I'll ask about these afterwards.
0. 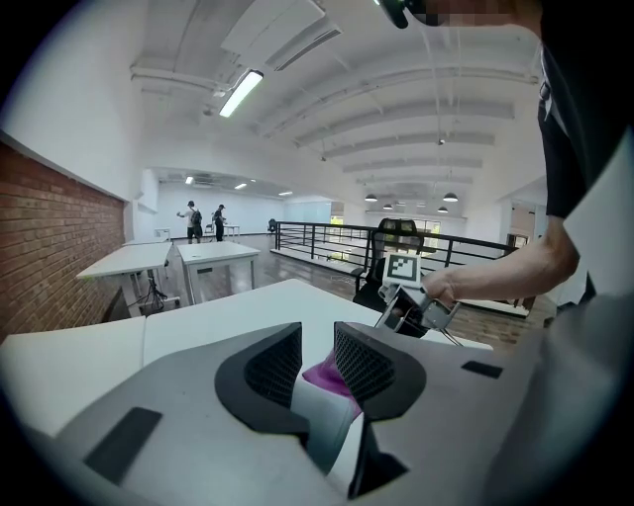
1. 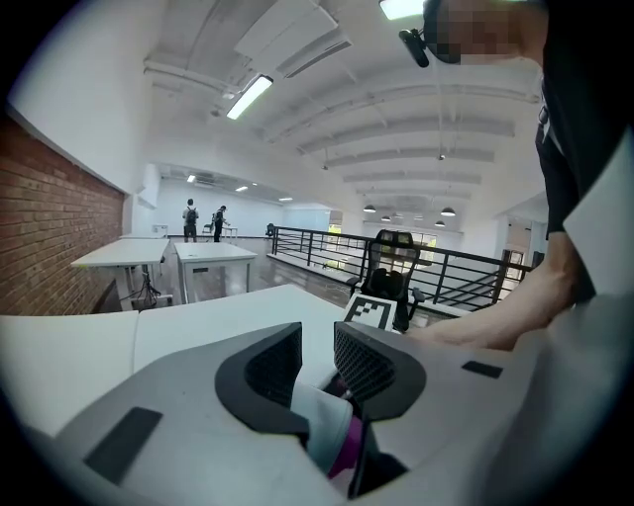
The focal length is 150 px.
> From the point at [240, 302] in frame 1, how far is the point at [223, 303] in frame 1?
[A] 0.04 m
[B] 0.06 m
[B]
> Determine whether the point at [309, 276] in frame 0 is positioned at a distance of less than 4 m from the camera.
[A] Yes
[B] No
[A]
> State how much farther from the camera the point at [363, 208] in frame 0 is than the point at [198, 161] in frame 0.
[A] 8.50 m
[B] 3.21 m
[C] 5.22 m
[B]
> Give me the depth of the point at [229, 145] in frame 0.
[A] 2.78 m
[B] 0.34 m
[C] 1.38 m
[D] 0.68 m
[A]
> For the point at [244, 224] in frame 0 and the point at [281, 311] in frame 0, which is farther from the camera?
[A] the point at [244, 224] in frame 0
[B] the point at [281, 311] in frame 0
[A]
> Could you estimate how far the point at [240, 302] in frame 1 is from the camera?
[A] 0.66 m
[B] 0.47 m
[B]
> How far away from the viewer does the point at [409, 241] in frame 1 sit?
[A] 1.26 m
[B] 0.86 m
[A]
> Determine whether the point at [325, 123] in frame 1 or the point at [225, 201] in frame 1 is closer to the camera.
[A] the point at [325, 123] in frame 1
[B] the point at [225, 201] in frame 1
[A]
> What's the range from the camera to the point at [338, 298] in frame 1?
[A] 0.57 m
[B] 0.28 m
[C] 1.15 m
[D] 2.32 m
[D]
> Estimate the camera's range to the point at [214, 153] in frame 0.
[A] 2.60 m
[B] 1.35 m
[A]
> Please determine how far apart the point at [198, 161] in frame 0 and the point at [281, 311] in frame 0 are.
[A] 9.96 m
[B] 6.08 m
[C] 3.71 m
[C]
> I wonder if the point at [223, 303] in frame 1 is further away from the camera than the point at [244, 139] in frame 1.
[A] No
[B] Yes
[A]
